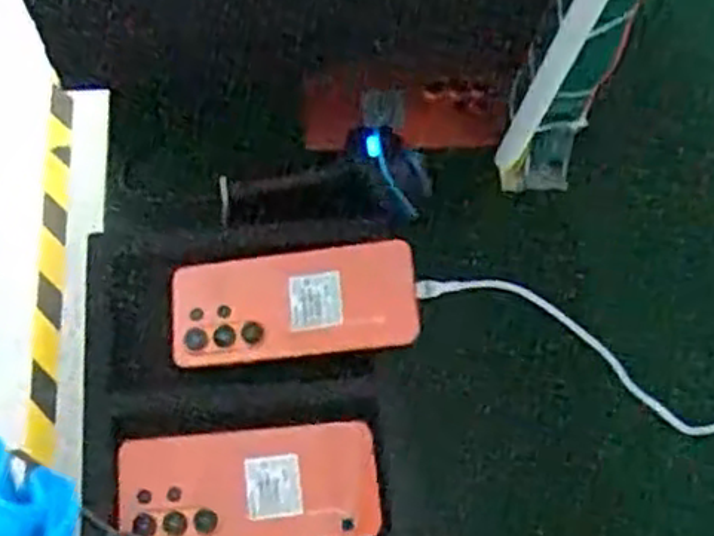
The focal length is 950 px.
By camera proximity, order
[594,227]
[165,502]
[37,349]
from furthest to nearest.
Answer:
[37,349], [594,227], [165,502]

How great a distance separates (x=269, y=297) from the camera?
68.4 centimetres

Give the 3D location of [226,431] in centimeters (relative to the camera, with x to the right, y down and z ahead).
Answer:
(-9.1, 11.3, 64.9)

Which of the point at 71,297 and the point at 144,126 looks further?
the point at 71,297

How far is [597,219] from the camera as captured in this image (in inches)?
34.25

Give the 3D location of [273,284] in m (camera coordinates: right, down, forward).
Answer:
(-0.061, 0.012, 0.687)

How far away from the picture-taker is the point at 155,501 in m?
0.623

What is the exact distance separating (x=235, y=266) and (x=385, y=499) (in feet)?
0.657

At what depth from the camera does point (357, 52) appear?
914 millimetres

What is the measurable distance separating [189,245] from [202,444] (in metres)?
0.161

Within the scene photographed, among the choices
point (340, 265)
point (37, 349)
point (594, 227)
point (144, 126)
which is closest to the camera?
point (340, 265)

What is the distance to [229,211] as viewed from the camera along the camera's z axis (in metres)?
0.748

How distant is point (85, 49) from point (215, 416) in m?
0.303

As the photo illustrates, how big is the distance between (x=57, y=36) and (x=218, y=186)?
0.561ft

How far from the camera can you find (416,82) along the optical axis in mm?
914

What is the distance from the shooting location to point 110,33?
691 mm

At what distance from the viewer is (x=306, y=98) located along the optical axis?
36.68 inches

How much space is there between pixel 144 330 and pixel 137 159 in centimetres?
15.6

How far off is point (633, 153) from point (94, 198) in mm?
1087

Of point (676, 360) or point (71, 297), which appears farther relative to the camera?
point (71, 297)

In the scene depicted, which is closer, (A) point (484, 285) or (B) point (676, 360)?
(A) point (484, 285)

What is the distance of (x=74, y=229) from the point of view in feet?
5.349

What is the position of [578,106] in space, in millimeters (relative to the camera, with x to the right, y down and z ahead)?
(182, -134, 807)
